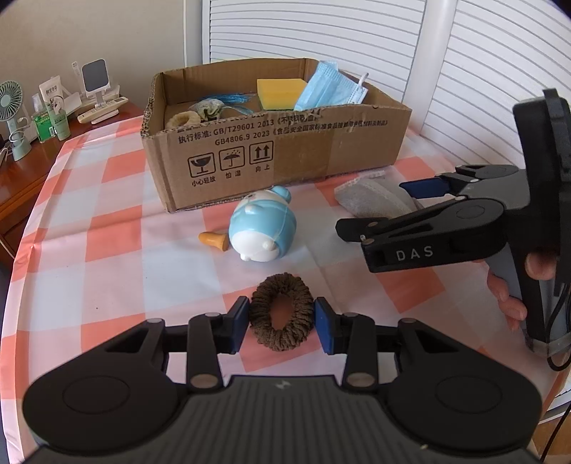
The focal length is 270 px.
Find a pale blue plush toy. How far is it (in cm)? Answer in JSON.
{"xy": [262, 221], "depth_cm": 16.0}
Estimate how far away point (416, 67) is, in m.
0.331
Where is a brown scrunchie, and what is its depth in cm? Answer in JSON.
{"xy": [284, 339], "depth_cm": 13.6}
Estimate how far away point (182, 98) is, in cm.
34.2
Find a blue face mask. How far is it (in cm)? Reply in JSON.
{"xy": [328, 87], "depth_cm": 23.9}
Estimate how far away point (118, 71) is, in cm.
60.9
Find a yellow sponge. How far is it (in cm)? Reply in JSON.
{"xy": [278, 94], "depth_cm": 29.5}
